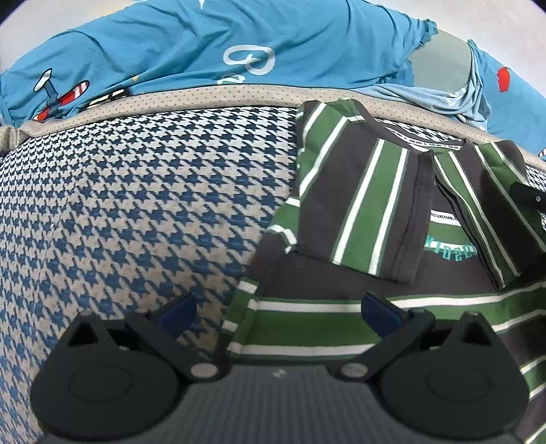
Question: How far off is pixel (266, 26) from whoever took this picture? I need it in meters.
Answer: 0.260

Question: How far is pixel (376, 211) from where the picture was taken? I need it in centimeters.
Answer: 21.1

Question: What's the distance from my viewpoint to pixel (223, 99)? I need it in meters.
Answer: 0.305

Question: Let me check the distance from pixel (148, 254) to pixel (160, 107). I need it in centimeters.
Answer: 23.6

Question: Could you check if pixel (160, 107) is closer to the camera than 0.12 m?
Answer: No.

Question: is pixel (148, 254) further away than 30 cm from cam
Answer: No.

